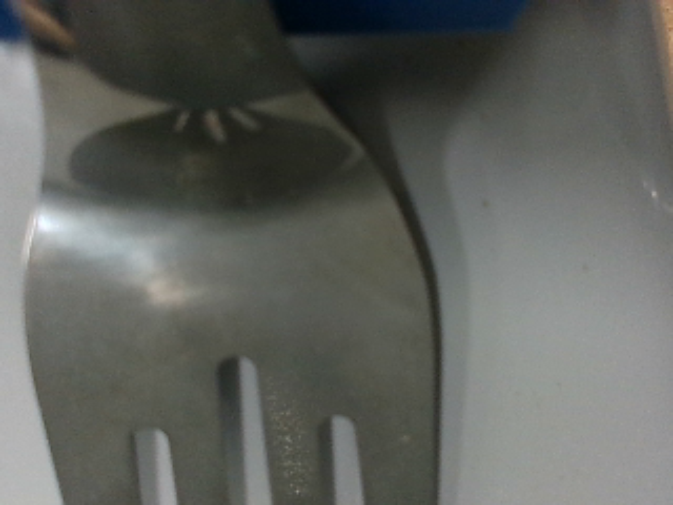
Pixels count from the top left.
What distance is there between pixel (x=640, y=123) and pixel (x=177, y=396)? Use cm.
~5.9 cm
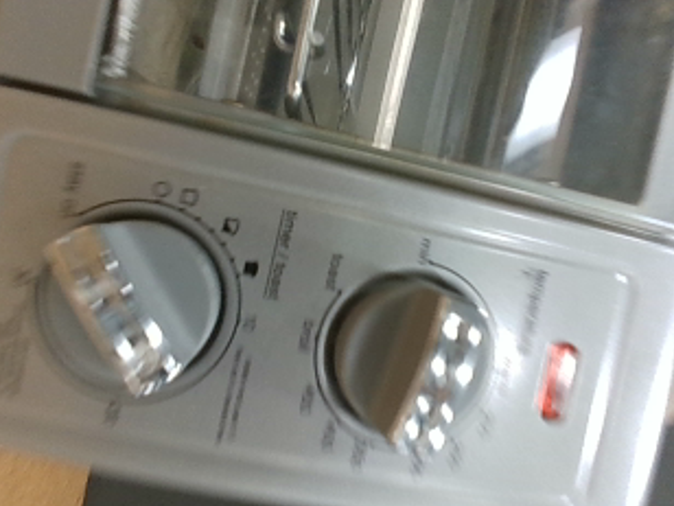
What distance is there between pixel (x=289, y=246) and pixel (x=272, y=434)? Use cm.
~4.2 cm
